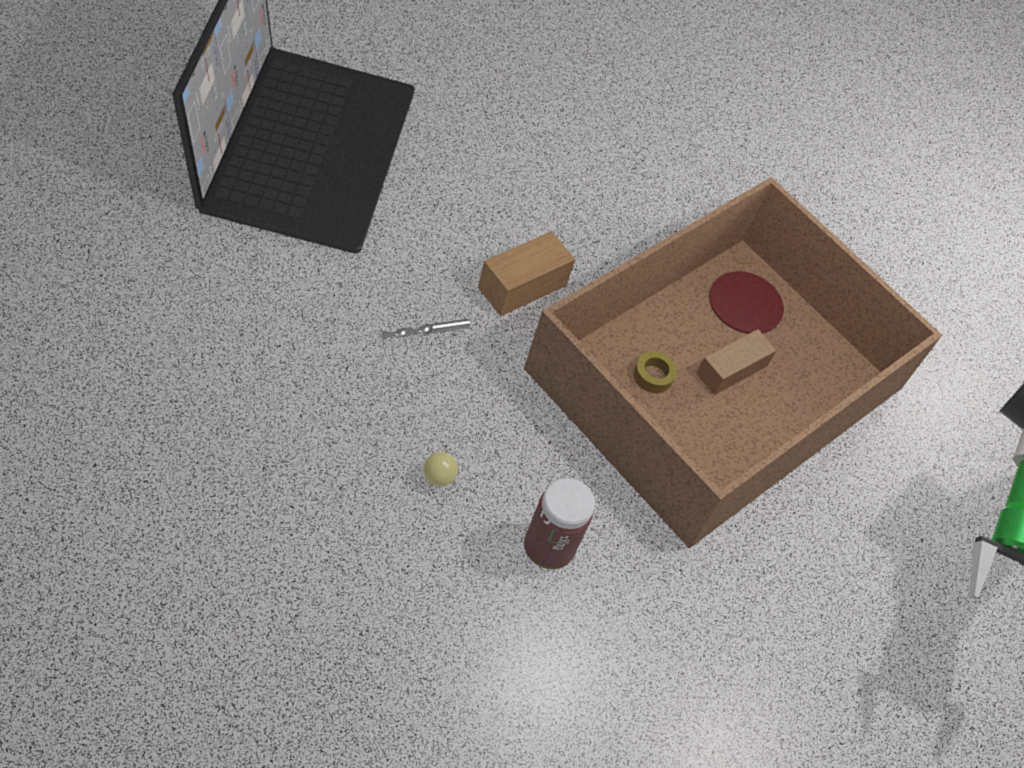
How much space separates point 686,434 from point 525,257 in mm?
297

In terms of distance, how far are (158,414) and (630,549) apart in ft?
1.832

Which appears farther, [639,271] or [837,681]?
[639,271]

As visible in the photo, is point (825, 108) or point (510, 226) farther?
point (825, 108)

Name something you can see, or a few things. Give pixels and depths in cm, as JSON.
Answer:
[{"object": "block", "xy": [525, 273], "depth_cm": 164.1}]

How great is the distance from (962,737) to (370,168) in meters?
1.002

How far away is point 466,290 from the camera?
5.509ft

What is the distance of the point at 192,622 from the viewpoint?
137.5 centimetres

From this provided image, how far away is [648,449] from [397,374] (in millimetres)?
318

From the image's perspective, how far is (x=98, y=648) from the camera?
52.86 inches

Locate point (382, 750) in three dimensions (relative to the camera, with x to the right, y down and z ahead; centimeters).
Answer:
(-13.1, 37.0, 133.6)

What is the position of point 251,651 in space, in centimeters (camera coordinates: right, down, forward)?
(-26.9, 27.6, 136.9)

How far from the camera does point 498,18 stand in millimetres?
1973

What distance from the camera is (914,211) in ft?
6.239

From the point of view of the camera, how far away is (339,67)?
1841mm

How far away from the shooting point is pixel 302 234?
1.668 metres

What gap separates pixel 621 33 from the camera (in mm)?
2003

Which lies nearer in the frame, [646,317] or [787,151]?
[646,317]
